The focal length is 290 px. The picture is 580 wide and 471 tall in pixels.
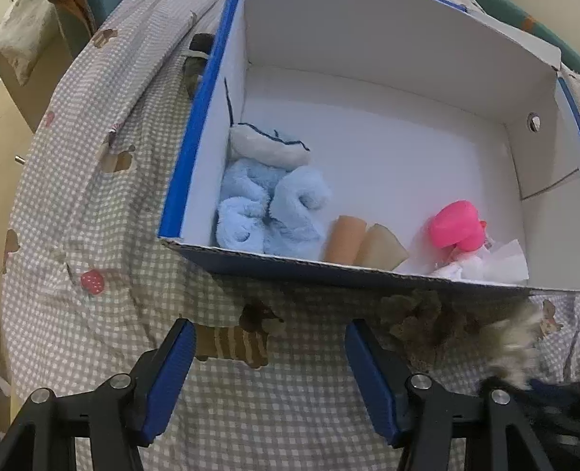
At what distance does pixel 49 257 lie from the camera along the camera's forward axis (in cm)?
20.8

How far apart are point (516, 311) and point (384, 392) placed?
0.255 meters

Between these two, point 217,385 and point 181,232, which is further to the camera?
point 217,385

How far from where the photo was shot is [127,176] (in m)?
0.242

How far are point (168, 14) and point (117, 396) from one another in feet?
1.601

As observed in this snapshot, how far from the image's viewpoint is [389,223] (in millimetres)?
241

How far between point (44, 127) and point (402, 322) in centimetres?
41.5

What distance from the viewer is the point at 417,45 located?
0.221 m

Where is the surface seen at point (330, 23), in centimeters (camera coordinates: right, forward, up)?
(4.1, 21.4, 19.3)

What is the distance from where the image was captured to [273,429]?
0.508 feet

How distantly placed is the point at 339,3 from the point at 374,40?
53 mm

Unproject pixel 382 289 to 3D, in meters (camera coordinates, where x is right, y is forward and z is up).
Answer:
(0.068, 0.207, -0.039)

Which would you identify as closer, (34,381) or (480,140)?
(34,381)

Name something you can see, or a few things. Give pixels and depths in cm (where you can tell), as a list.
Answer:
- checked bedspread [93,218]: 21.9 cm
- pink plush [455,225]: 21.3 cm
- box [369,270]

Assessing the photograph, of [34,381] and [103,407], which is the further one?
[34,381]

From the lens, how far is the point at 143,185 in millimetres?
244

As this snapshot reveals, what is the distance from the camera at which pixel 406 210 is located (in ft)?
0.808

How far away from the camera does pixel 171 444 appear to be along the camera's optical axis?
0.135 m
